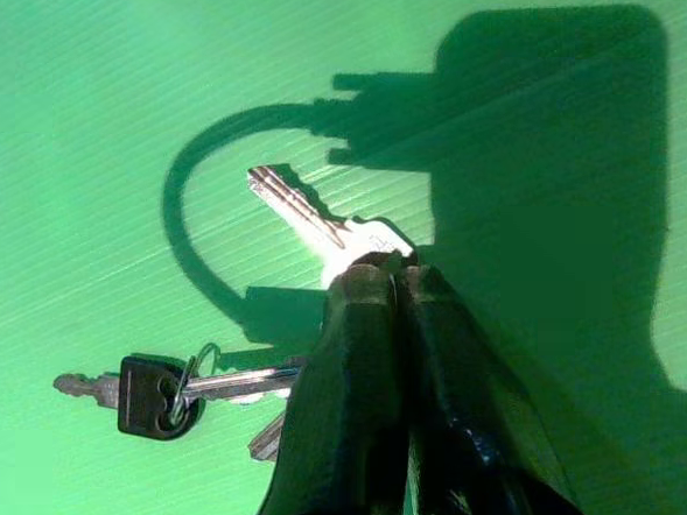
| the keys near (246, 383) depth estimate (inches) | 4.9 |
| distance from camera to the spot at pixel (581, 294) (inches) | 3.9 |
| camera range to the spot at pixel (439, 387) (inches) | 2.5 |
